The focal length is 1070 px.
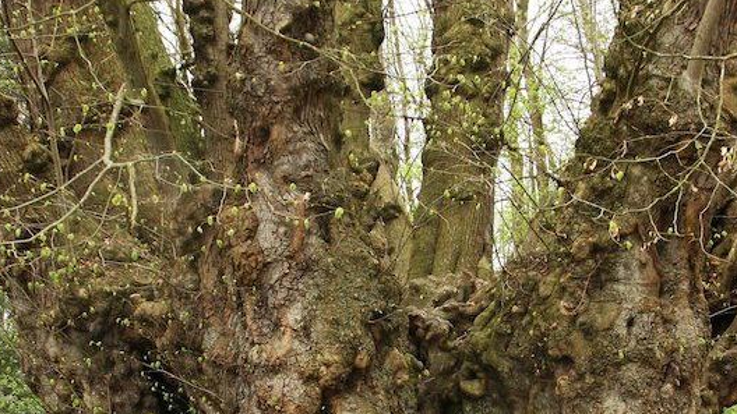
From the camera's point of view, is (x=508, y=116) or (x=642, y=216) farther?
(x=508, y=116)

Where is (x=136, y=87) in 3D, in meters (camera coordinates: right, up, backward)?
(-1.72, 0.89, -8.01)

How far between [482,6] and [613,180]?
6.69 feet

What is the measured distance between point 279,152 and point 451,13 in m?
2.49

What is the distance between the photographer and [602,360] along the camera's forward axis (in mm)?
7644

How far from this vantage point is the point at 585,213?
772 centimetres

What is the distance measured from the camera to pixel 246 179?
7.73 metres

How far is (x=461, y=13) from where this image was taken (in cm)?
916

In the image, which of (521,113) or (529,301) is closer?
(529,301)

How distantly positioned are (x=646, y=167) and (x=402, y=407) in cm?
246

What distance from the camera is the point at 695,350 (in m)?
7.67

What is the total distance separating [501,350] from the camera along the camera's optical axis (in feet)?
26.7

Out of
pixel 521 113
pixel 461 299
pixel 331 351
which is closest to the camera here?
pixel 331 351

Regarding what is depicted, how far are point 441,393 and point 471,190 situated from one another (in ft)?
6.16

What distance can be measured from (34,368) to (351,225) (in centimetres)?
294

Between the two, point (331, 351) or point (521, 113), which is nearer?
point (331, 351)

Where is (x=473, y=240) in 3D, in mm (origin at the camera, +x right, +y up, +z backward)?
(964, -307, -9724)

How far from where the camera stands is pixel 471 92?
28.9ft

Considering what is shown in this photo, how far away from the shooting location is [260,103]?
7.75 m

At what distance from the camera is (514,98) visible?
368 inches

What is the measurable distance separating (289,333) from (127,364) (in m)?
1.62

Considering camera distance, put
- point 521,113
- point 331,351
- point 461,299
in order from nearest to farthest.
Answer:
point 331,351, point 461,299, point 521,113

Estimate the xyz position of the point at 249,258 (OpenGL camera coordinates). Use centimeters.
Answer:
(-83, -36, -751)
